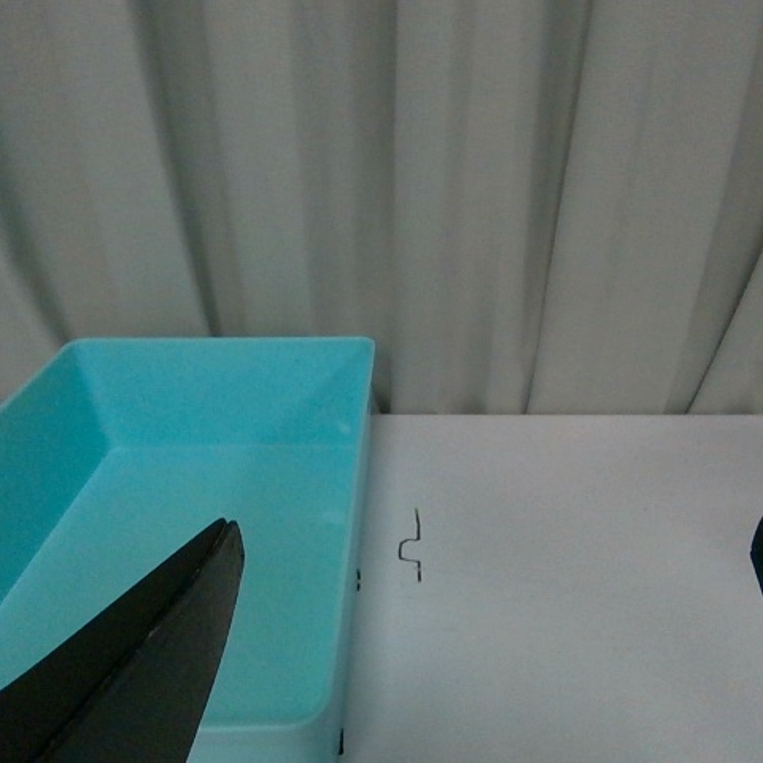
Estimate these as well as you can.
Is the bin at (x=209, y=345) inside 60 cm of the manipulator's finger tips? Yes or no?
Yes
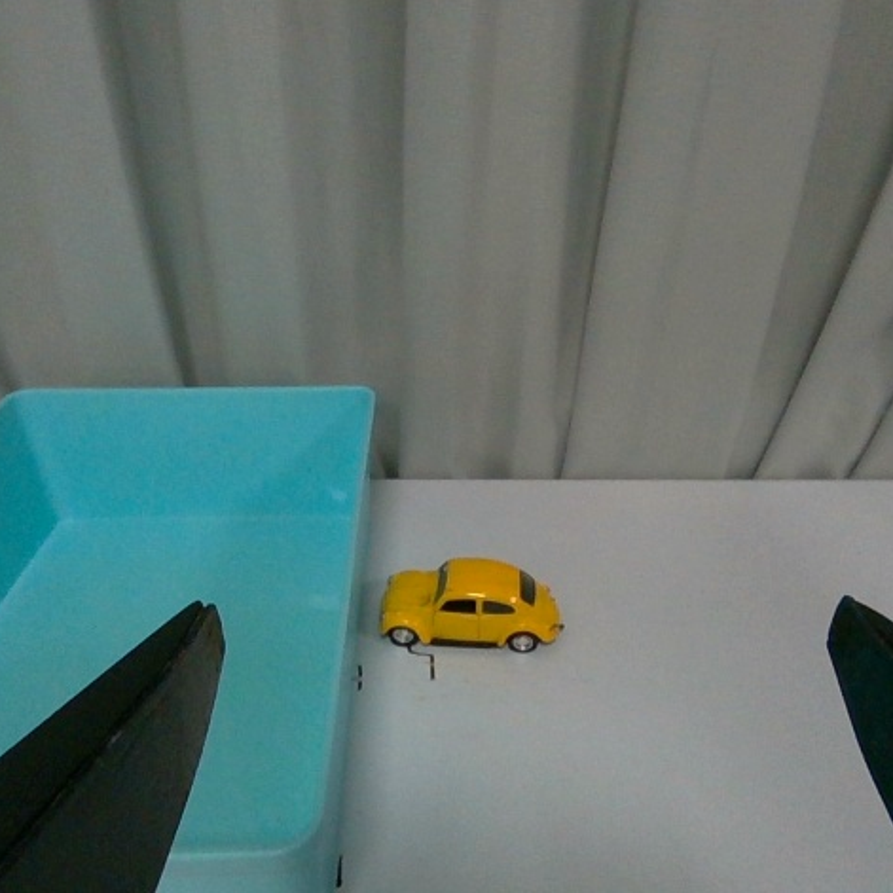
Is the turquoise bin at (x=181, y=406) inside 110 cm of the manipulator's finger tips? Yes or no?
Yes
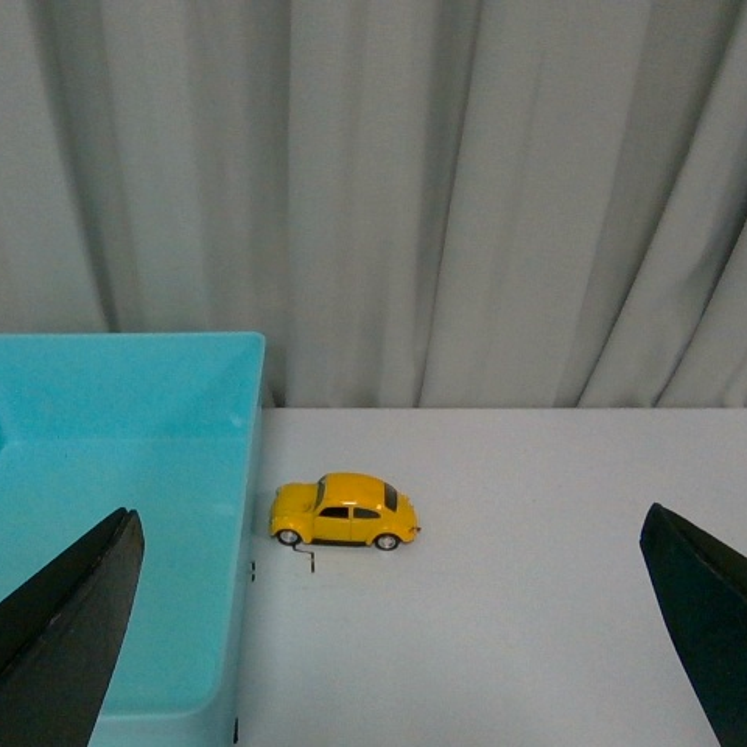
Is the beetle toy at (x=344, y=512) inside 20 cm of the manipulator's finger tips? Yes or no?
No
